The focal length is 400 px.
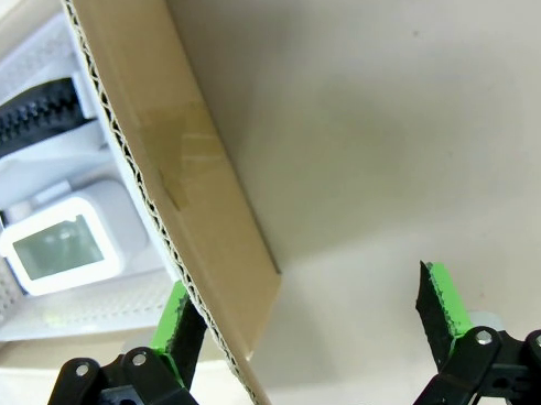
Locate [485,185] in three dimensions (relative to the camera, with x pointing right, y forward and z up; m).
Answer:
(0.148, 0.248, 0.011)

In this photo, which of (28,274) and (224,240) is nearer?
(224,240)

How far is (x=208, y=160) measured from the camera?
0.247 meters

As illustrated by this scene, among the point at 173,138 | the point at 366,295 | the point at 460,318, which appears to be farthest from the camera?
the point at 366,295

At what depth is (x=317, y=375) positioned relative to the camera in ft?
1.080

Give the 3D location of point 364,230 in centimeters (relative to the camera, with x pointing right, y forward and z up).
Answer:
(6.7, 27.9, -2.0)

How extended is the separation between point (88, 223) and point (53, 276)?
85mm

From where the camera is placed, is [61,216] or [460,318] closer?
[460,318]

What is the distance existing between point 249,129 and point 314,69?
6.2cm

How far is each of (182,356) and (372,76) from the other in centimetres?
20.8

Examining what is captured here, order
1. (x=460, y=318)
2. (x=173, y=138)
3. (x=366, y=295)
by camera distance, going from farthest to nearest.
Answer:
(x=366, y=295)
(x=173, y=138)
(x=460, y=318)

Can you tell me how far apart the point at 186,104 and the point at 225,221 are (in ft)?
0.254

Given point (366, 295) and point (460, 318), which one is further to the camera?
point (366, 295)

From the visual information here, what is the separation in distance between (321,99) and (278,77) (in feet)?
0.109

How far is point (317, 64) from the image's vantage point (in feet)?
0.831

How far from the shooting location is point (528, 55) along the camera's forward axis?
214 millimetres

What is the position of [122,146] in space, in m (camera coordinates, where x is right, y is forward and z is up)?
(-0.056, 0.143, 0.020)

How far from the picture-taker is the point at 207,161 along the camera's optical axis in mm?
245

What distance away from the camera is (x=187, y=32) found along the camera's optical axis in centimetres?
26.7

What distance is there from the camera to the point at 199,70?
0.273 meters

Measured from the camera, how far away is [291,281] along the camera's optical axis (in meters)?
0.305

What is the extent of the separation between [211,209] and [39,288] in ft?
0.776

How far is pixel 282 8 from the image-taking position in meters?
0.247
